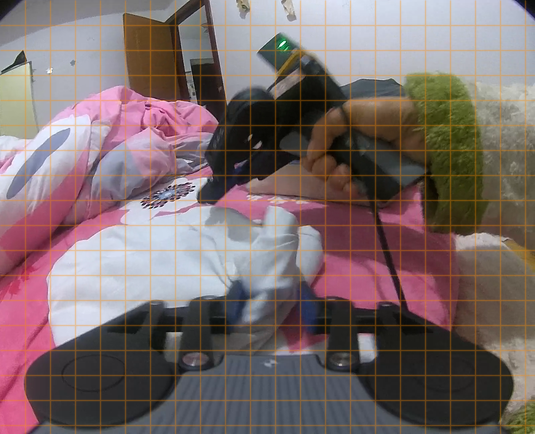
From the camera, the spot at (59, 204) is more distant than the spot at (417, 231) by 17.5 cm.
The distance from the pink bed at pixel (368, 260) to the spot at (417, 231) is 7.5 cm.
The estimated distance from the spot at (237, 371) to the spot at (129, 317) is 4.9 cm.
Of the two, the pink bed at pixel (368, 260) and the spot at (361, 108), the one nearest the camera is the spot at (361, 108).
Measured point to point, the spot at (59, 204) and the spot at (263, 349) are 54.9 cm apart.
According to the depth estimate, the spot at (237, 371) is 5.5 cm from the camera.
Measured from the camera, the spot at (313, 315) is 9.4 cm away.
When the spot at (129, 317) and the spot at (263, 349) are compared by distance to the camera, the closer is the spot at (129, 317).
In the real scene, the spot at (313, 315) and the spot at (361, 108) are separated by 14.7 cm, point to point.
